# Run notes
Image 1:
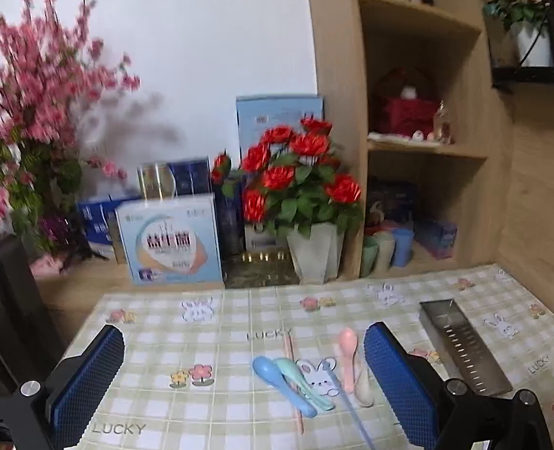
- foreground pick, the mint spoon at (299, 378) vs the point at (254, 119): the mint spoon at (299, 378)
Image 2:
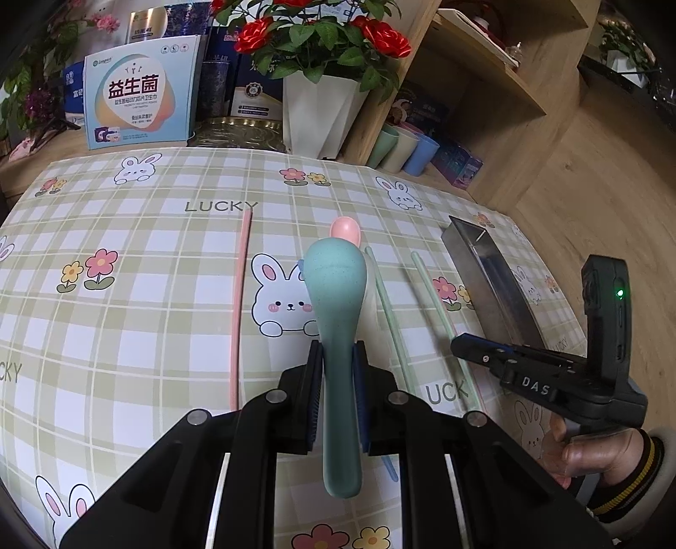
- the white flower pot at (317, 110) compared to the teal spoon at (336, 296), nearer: the teal spoon
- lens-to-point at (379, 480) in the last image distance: 15.7cm
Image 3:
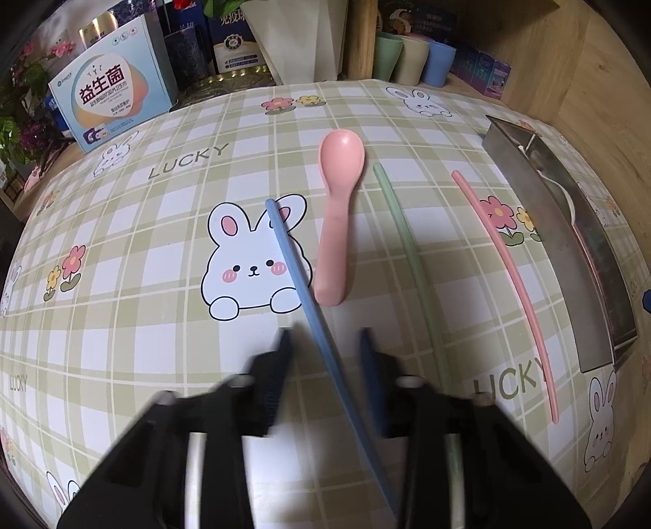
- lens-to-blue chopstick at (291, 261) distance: 15.2cm
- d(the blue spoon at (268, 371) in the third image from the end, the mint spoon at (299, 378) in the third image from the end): 5.6cm
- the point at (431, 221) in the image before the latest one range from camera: 43.4cm
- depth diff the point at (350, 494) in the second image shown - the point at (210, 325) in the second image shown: -11.8cm
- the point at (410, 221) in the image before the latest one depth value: 40.7cm
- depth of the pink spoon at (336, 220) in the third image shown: 14.5cm
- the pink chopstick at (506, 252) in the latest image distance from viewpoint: 15.4cm
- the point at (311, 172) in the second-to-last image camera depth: 40.6cm
